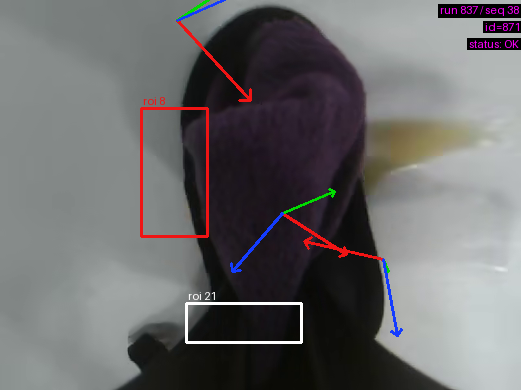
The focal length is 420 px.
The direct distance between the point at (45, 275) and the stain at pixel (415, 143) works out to 0.138 metres.
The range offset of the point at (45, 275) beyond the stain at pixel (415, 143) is 0.039 metres.
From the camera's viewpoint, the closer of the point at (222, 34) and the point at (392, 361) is the point at (392, 361).
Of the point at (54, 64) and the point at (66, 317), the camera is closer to the point at (54, 64).
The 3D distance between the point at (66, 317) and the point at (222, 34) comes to 0.122 metres.
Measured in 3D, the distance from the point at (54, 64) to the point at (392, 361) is 0.124 metres.
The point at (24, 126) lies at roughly 0.138 metres from the camera.
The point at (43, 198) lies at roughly 0.146 metres from the camera.
